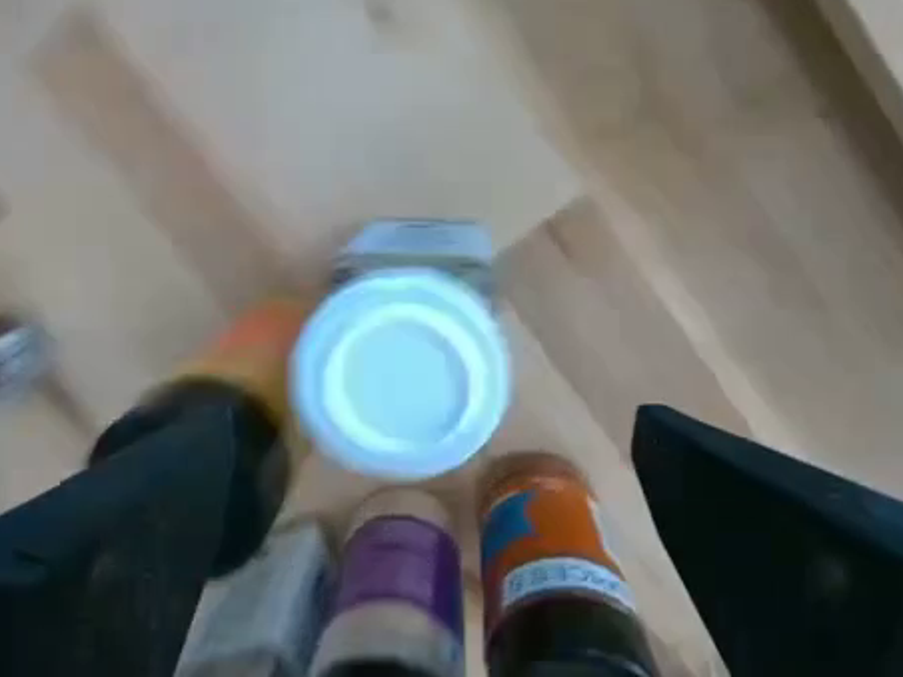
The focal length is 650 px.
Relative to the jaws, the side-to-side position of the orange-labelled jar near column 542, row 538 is 3.9 centimeters right.
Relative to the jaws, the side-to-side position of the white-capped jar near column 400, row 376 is 0.6 centimeters left.
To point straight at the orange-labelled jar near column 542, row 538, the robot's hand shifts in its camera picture down.
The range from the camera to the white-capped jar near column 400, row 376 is 13.2 centimeters.
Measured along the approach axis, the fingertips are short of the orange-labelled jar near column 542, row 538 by 6.3 centimeters.
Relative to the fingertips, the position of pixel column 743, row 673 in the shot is lower.
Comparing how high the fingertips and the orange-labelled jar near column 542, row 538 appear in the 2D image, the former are higher.
